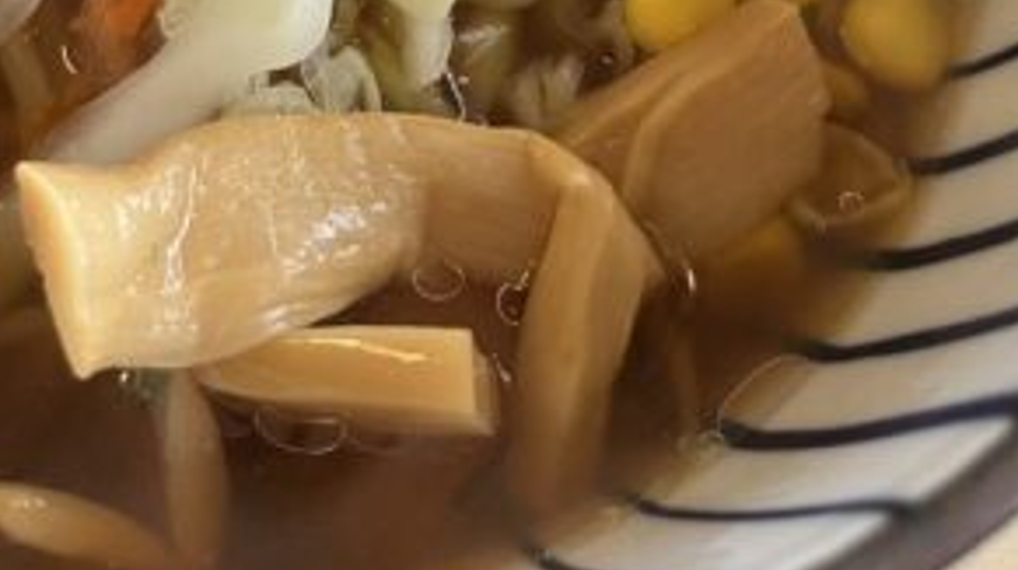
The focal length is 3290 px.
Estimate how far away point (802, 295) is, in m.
0.278
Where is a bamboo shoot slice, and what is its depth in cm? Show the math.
Location: (278, 225)
Edge pixels: (40, 267), (585, 176)
Span in pixels = sqrt((585 - 40)^2 + (267 - 176)^2) = 553 px
Actual span: about 4.5 cm
Depth = focal length * actual span / span in pixels = 3290 * 4.5 / 553 = 26.8 cm
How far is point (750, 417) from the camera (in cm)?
27.0
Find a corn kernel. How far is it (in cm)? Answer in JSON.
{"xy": [897, 22], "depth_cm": 28.6}
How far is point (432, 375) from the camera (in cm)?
26.6
